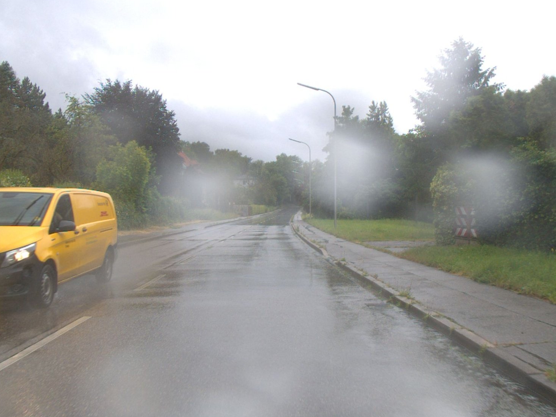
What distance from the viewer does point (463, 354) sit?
6.68m

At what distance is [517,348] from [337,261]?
38.6ft

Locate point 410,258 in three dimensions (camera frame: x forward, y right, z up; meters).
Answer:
(17.13, 3.71, -1.33)

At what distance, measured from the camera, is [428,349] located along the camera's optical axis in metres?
6.97

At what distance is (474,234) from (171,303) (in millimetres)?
13942

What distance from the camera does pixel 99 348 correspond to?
6.74 m

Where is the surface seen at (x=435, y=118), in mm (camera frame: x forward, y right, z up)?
(60880, 15707, 8520)

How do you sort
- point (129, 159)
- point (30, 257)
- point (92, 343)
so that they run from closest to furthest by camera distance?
point (92, 343) < point (30, 257) < point (129, 159)

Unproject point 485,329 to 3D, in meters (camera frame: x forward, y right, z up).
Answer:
(7.36, 2.49, -1.38)

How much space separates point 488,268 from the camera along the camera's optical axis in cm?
1163

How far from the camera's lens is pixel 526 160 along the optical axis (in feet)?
53.6

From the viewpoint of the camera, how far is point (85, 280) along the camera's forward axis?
1151 centimetres

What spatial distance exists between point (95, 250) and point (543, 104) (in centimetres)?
1127

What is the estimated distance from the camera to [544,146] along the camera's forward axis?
16368 millimetres

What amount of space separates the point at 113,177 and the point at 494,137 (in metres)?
26.7

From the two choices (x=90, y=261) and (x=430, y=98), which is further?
(x=430, y=98)

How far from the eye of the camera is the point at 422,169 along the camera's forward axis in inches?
2299

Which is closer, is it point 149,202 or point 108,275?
point 108,275

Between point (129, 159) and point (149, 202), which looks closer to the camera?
point (129, 159)

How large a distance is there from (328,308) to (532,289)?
3.27 meters

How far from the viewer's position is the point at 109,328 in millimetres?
7863

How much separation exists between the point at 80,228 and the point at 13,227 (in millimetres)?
1141

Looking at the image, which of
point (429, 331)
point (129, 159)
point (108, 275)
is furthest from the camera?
point (129, 159)
